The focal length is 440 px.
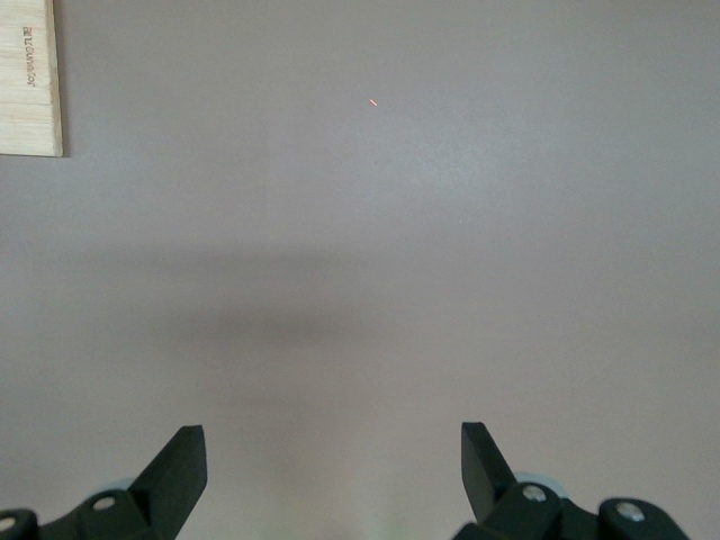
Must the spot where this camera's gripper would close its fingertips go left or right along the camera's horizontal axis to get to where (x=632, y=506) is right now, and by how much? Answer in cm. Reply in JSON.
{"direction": "right", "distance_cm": 7.0}

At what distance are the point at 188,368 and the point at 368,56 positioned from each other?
19.60 inches

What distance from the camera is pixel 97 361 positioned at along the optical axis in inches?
24.78

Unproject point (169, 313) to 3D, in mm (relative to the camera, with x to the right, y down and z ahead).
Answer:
(-275, 59, 616)

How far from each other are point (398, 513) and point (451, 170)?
524mm

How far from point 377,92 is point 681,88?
0.397 m

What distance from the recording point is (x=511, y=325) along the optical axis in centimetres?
62.0

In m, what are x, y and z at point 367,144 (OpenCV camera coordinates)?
(0.006, -0.169, 0.577)

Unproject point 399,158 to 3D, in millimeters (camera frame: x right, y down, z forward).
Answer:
(49, -152, 580)

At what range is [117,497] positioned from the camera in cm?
10.8

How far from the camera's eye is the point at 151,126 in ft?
1.878

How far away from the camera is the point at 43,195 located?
58.7 centimetres

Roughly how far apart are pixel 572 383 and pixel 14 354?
0.816m

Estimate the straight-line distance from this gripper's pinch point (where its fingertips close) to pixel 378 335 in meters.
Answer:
0.461

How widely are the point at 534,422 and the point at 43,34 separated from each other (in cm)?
84.0

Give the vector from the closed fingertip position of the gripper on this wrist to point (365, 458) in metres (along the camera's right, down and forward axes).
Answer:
(0.014, 0.223, 0.493)

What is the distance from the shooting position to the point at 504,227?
0.596 m

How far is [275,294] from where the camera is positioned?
612 millimetres

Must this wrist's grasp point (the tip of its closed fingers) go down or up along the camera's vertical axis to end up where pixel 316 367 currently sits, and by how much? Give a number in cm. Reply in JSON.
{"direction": "down", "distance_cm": 7.9}

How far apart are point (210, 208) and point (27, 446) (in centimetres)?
46.5

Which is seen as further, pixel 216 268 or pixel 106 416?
pixel 106 416

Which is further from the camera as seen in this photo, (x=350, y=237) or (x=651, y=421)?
(x=651, y=421)

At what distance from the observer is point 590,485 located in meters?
0.663

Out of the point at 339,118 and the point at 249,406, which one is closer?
the point at 339,118

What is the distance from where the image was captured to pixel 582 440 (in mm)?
650
